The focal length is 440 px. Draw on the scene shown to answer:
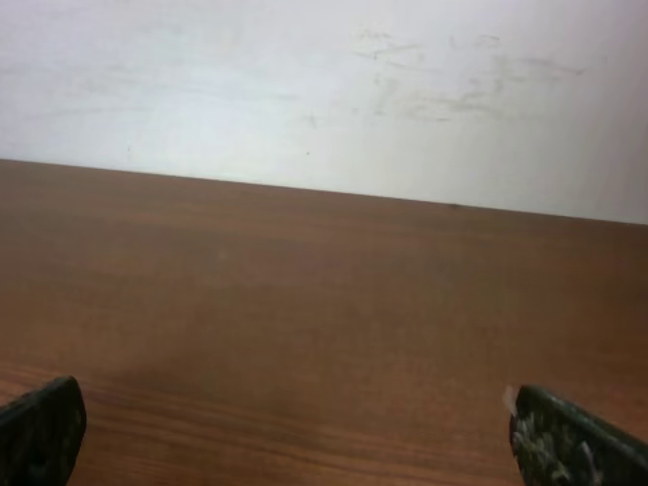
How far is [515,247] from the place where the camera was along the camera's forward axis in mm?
524

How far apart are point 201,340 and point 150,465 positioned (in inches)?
4.23

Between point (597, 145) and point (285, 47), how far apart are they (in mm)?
409

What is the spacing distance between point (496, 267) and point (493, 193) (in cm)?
16.5

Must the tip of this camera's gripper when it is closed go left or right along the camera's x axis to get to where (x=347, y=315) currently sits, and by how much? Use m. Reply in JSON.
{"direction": "right", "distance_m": 0.026}

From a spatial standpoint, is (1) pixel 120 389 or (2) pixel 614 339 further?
(2) pixel 614 339

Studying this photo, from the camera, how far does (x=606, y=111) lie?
1.784 ft

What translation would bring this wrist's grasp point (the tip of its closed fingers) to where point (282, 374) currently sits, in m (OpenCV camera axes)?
(-0.026, 0.063, 0.229)

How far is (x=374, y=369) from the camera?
33.6cm

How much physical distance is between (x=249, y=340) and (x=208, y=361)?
37 mm

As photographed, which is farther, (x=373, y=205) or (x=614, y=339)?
(x=373, y=205)

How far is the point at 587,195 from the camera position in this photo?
0.596 metres

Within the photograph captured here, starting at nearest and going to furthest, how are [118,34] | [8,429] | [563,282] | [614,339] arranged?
1. [8,429]
2. [614,339]
3. [563,282]
4. [118,34]

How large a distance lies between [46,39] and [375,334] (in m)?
0.570

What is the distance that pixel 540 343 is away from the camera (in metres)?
0.378

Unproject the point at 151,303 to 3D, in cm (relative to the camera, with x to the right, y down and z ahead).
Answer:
(-15.3, 5.3, 38.1)

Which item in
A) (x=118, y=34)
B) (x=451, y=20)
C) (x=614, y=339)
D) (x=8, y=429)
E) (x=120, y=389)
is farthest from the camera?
(x=118, y=34)

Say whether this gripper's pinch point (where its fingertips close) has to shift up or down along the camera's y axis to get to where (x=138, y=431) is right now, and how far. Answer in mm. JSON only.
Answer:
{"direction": "down", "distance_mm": 85}

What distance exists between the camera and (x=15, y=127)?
0.624 meters

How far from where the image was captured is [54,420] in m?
0.081

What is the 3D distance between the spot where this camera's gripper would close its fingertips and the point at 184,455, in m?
0.206

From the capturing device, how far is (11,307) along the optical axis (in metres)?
0.362

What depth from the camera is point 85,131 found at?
61.7 centimetres

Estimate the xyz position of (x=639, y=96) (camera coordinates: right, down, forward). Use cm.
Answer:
(37.2, -17.3, 53.3)

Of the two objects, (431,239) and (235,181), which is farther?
(235,181)

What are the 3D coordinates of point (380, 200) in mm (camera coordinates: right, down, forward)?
(77, -59, 614)

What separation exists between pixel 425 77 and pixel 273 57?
7.51 inches
